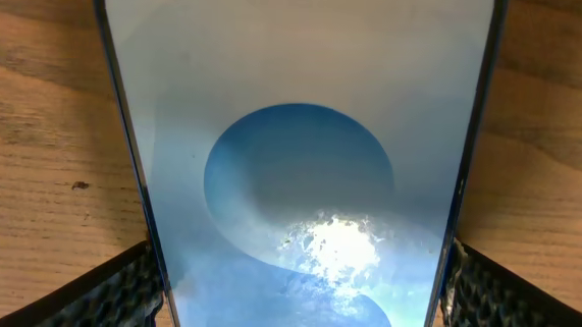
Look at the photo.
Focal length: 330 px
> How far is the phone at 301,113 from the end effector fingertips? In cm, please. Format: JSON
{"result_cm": 4.9}
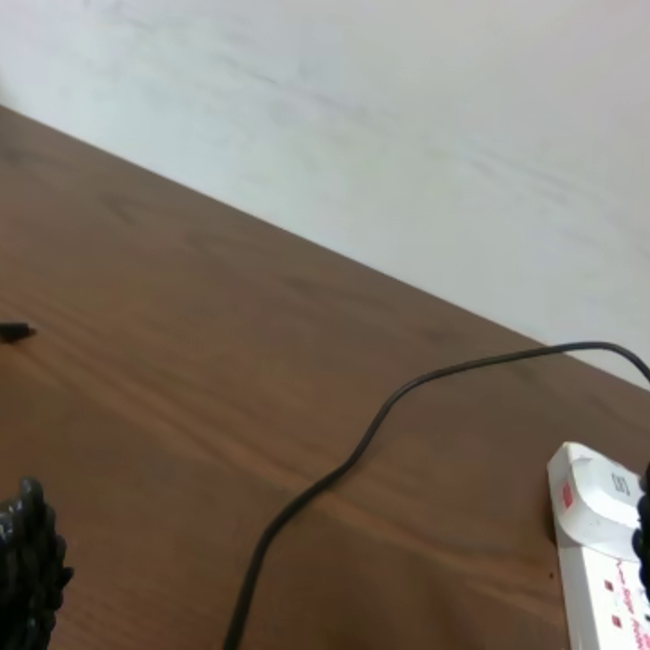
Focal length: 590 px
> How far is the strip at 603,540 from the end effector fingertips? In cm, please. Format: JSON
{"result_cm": 28.9}
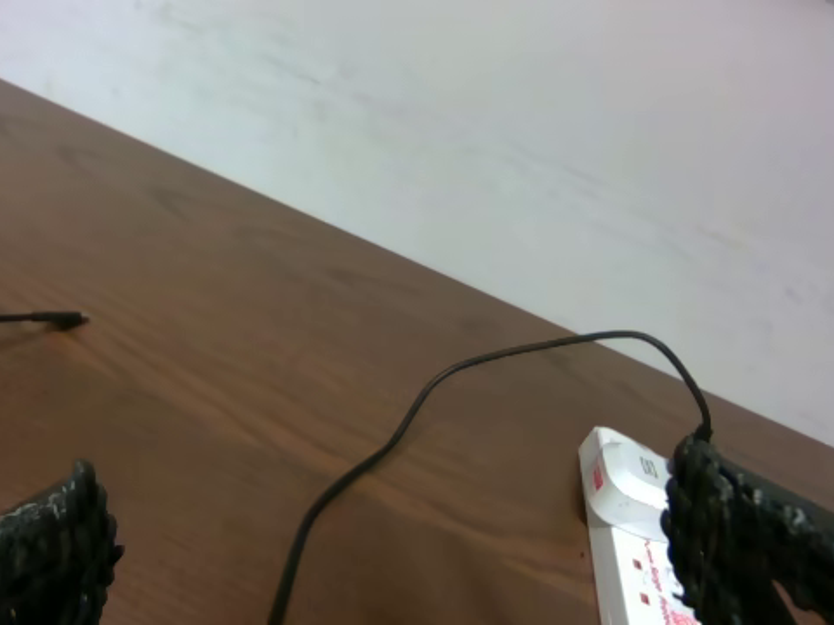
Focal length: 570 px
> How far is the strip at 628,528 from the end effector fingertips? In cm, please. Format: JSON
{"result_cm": 29.1}
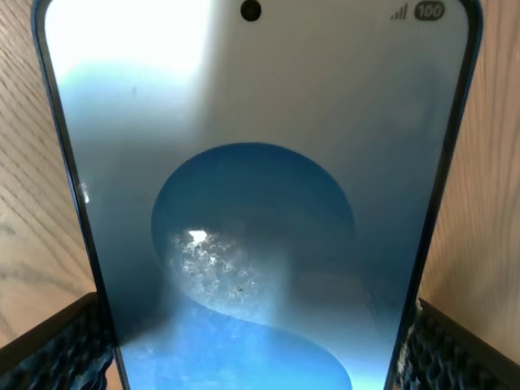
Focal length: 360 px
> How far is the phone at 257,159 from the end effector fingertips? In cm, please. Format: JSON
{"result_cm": 4.7}
